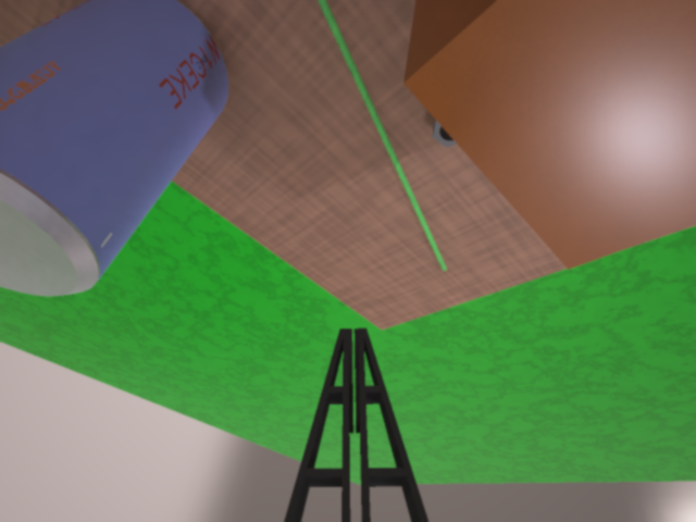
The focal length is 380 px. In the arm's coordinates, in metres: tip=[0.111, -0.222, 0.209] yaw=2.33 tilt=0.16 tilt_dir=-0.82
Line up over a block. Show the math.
Block: at (569, 111)
Spot straight below the gripper: (384, 153)
Error right in the image ≈ 0.044 m
Error up in the image ≈ 0.080 m
Image right, in the arm's axes = (cos(yaw), sin(yaw)) = (cos(2.33), sin(2.33)) = (-0.688, 0.725)
Image up, in the arm's axes = (-sin(yaw), cos(yaw)) = (-0.725, -0.688)
Move = error right × image right + error up × image up = 0.044 × (-0.688, 0.725) + 0.080 × (-0.725, -0.688) = (-0.088, -0.023) m
Goal = tip + move = (0.111, -0.222) + (-0.088, -0.023) = (0.023, -0.245) m
Length of the move = √((-0.088)² + (-0.023)²) = 0.091 m
Lined up before moving (within 0.02 m)? 0.091 ≥ 0.02, so no
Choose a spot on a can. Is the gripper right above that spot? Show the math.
Can: at (97, 133)
Spot straight below the gripper: (384, 153)
Error right in the image ≈ -0.083 m
Error up in the image ≈ 0.059 m
Image right, in the arm's axes = (cos(yaw), sin(yaw)) = (cos(2.33), sin(2.33)) = (-0.688, 0.725)
Image up, in the arm's axes = (-sin(yaw), cos(yaw)) = (-0.725, -0.688)
Move = error right × image right + error up × image up = -0.083 × (-0.688, 0.725) + 0.059 × (-0.725, -0.688) = (0.014, -0.101) m
Goal = tip + move = (0.111, -0.222) + (0.014, -0.101) = (0.125, -0.323) m
Length of the move = √(0.014² + (-0.101)²) = 0.102 m
Lined up (within 0.02 m)? 0.102 ≥ 0.02, so no
